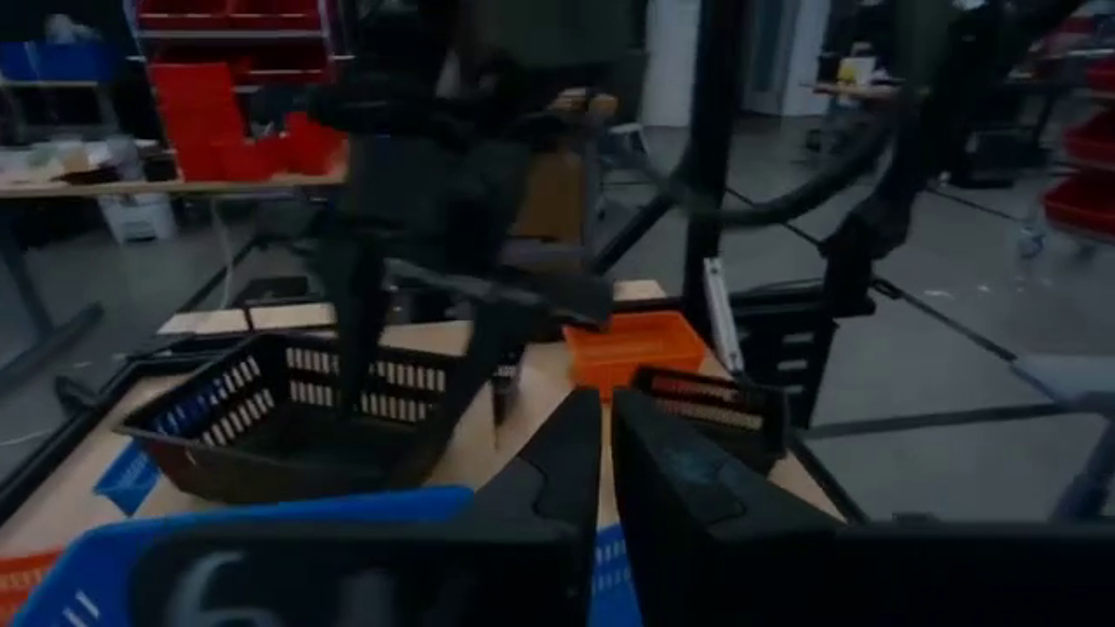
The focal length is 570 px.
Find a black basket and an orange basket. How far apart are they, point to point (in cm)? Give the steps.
Black basket: pixel (737, 415), depth ≈ 59.8 cm
Orange basket: pixel (652, 338), depth ≈ 71.5 cm
Difference in the image plane ≈ 10.6 cm
Depth difference = 71.5 - 59.8 = 11.7 cm
Distance = sqrt(difference in the image plane^2 + depth difference^2) = sqrt(10.6^2 + 11.7^2) = 15.8 cm
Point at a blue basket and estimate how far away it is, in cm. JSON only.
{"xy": [79, 598], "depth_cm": 19.0}
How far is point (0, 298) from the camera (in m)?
2.476
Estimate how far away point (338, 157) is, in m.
2.212
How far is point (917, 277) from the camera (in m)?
3.388
